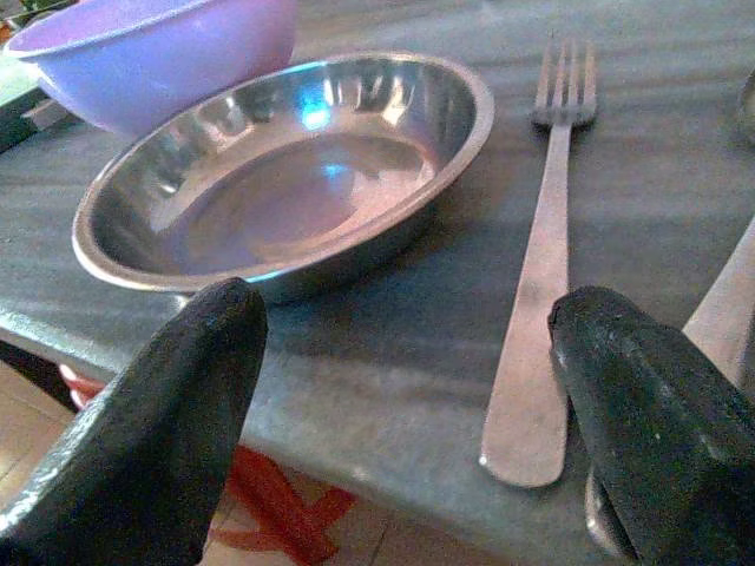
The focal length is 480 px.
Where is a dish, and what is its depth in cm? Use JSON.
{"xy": [296, 177], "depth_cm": 20.4}
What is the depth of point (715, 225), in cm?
12.9
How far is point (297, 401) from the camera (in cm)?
12.7
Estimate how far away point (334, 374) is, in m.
0.129
